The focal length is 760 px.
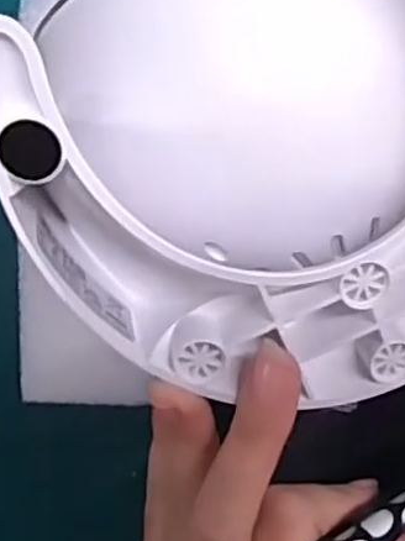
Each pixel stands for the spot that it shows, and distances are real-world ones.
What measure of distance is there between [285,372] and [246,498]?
0.100 ft

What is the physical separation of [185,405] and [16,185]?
5.8 centimetres

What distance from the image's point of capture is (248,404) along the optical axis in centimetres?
16.9

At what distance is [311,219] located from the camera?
0.183 m

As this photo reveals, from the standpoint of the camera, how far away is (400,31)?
16.7cm

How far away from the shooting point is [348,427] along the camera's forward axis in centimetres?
27.2

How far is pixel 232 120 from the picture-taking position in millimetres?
180

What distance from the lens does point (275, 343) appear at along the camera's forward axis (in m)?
0.169

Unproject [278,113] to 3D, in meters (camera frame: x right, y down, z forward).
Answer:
(0.018, -0.036, 0.178)

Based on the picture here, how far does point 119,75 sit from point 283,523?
0.112 metres

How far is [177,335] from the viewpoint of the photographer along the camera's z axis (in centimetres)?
17.3

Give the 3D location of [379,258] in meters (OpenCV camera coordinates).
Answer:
(0.039, -0.003, 0.164)

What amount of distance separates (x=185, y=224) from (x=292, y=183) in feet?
0.088

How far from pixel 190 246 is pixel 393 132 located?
0.177ft

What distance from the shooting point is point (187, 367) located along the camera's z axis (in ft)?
0.560

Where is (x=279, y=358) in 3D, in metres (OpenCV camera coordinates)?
(0.017, 0.019, 0.166)

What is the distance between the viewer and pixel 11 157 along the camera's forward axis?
14.5 centimetres
